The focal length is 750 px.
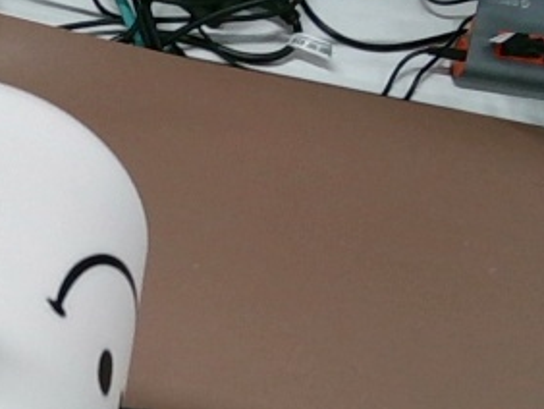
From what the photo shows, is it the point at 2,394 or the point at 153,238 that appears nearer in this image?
the point at 2,394

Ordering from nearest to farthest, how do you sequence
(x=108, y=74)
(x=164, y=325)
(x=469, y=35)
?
1. (x=164, y=325)
2. (x=108, y=74)
3. (x=469, y=35)

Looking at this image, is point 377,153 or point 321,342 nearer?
point 321,342

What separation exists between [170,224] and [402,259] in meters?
0.14

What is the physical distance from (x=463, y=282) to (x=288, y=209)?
11.5cm

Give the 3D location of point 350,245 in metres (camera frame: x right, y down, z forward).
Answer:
(0.046, 0.026, 0.476)

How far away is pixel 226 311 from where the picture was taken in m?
0.44

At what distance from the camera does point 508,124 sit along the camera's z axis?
0.54 m

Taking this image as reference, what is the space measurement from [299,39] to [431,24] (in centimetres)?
10.7

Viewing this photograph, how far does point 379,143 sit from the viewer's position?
1.682 ft

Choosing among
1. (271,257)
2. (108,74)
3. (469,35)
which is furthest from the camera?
(469,35)

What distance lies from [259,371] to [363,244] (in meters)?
0.11

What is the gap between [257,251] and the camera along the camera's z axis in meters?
0.46

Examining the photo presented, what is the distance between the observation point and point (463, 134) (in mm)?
530

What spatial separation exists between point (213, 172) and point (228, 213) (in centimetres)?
3.0

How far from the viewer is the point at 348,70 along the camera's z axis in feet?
1.79

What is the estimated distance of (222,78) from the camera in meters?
0.51

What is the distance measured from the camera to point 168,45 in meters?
0.52

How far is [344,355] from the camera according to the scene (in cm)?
44.4

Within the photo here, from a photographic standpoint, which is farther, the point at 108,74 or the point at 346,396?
the point at 108,74

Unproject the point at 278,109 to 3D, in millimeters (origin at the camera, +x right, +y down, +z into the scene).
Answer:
(3, -64, 510)

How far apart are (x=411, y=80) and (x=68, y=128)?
425mm

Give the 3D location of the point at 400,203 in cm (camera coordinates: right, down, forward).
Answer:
(7.9, -0.1, 49.6)
